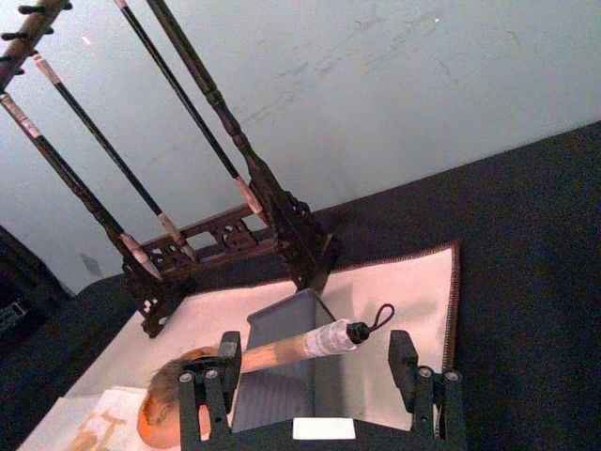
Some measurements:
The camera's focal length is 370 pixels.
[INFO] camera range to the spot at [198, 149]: 56.8 cm
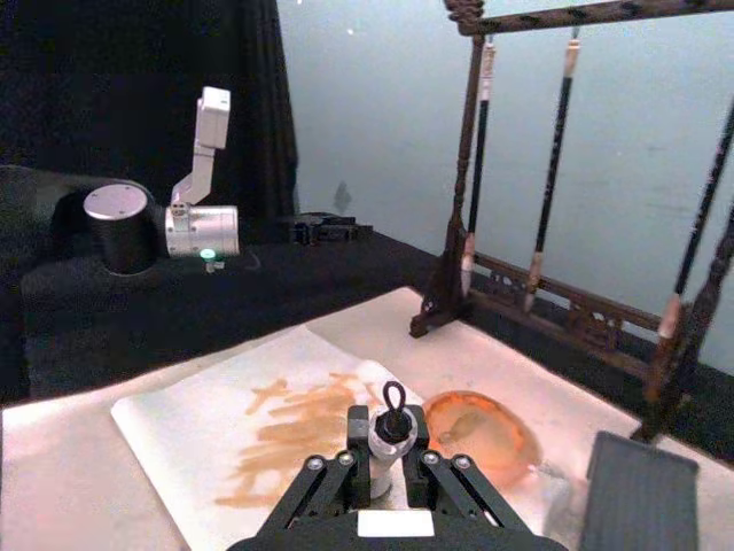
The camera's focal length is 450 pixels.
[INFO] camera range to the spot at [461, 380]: 48.5 cm
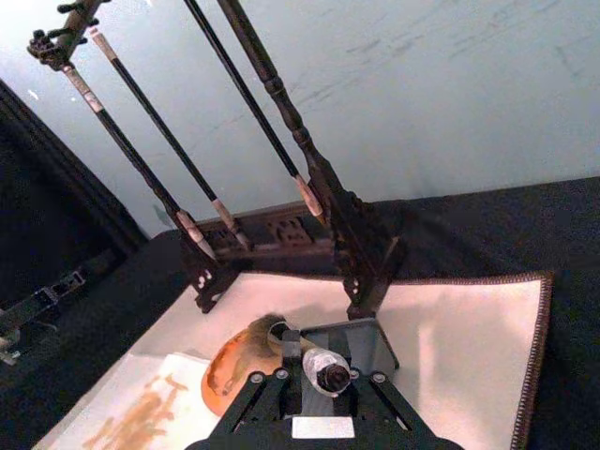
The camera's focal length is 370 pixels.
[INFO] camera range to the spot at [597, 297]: 23.6 cm
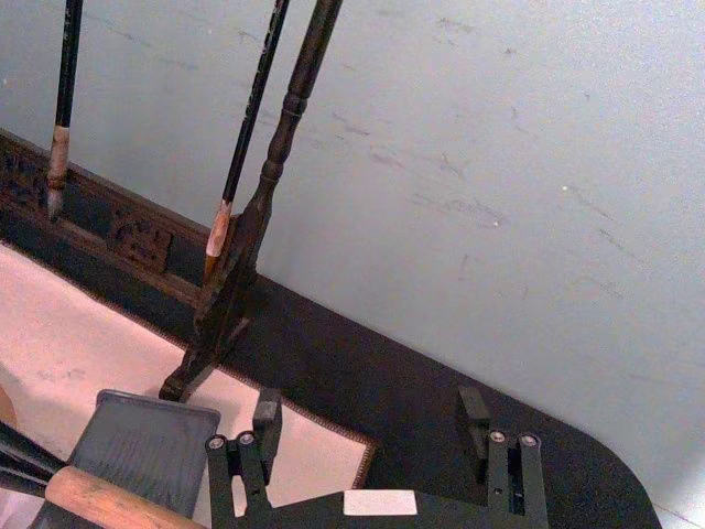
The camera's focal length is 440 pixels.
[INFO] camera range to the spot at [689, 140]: 34.4 cm
